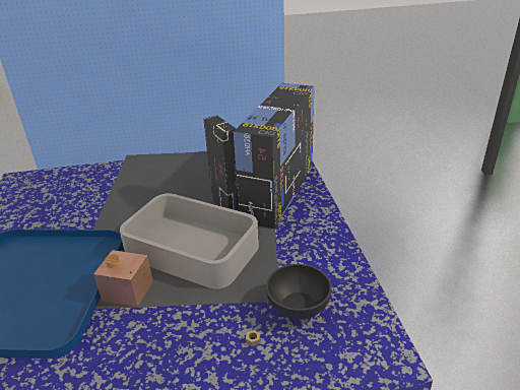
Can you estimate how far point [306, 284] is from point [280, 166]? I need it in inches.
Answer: 9.2 in
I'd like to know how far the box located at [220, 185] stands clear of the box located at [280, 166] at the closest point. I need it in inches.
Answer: 0.4 in
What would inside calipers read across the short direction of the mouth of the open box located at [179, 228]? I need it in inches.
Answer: 5.2 in
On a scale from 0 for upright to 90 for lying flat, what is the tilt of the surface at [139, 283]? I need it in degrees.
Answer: 0 degrees
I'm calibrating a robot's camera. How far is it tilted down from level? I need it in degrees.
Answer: 33 degrees
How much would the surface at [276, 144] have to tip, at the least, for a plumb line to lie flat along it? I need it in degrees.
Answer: 0 degrees
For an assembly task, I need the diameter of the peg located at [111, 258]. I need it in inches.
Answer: 0.9 in
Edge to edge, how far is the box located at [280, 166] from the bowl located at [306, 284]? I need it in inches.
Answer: 6.1 in
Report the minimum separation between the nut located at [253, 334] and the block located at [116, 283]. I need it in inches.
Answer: 7.5 in
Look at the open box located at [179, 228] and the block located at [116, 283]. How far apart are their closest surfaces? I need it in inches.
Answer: 1.1 in
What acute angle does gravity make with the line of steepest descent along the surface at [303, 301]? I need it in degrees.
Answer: 90 degrees
